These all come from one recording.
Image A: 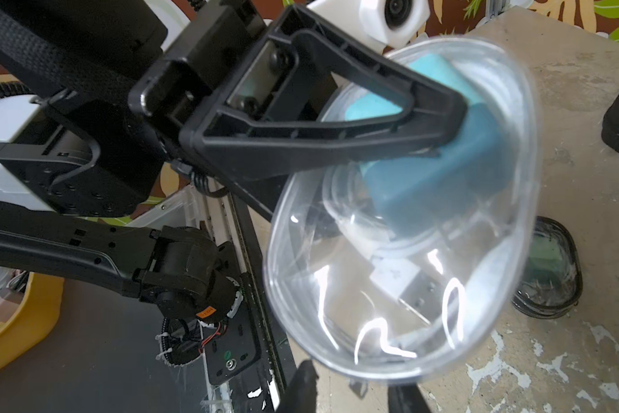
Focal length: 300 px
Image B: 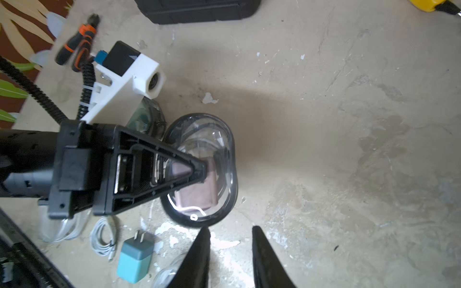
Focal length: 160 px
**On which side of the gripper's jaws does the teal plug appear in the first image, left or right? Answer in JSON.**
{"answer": "right"}

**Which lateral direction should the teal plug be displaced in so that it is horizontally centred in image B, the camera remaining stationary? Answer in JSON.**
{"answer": "right"}

